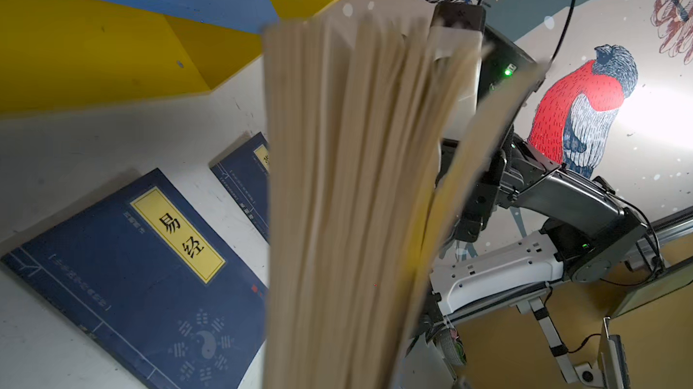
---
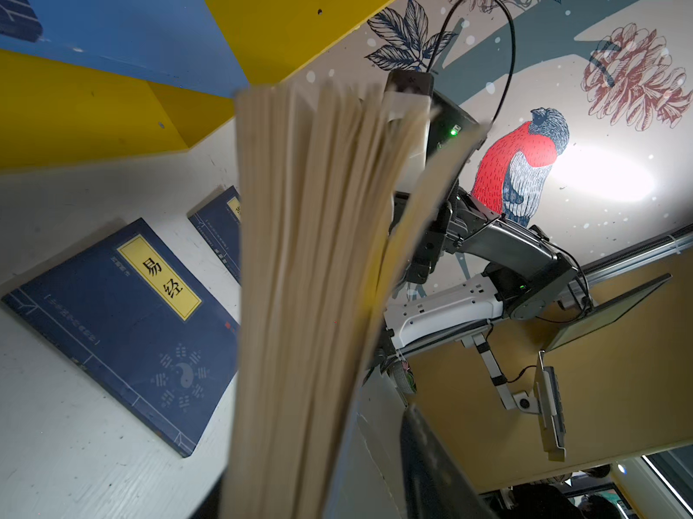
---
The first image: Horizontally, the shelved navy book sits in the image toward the left.
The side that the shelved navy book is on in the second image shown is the left.
